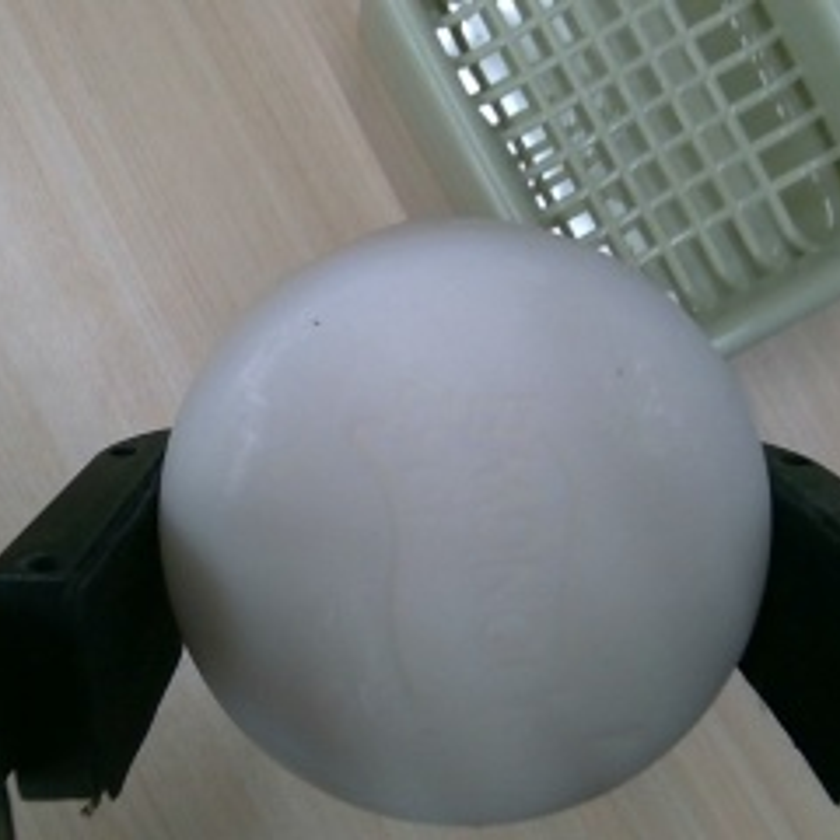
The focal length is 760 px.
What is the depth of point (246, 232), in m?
0.19
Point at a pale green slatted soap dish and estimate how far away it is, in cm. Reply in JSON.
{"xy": [684, 131], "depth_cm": 17.4}
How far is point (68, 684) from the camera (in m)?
0.07
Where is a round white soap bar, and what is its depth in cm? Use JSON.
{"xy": [467, 498], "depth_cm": 7.0}
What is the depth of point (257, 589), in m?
0.07
